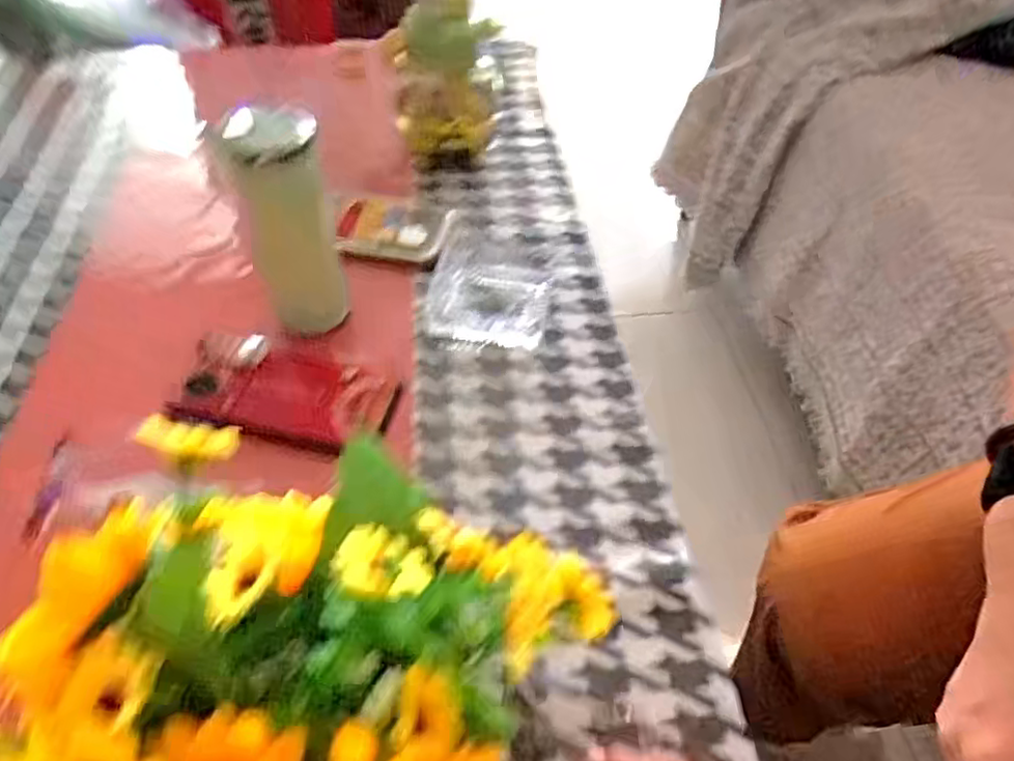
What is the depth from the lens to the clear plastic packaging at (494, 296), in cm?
60.9
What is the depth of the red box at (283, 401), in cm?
51.4
